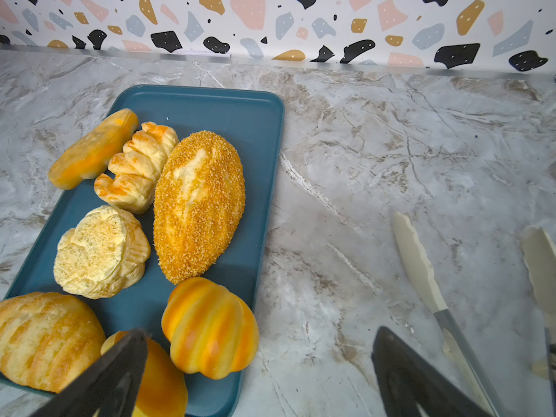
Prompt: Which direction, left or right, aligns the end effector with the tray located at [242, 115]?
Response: Left for the tray located at [242, 115].

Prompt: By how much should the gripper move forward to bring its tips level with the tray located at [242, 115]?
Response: Around 30.7 centimeters to go.

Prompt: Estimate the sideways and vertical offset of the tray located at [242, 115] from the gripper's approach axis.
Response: The gripper should go 2.1 centimeters left and 4.5 centimeters up.

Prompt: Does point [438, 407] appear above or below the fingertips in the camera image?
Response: Point [438, 407] appears below the fingertips in the camera image.

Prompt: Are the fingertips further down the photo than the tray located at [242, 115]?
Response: Yes.

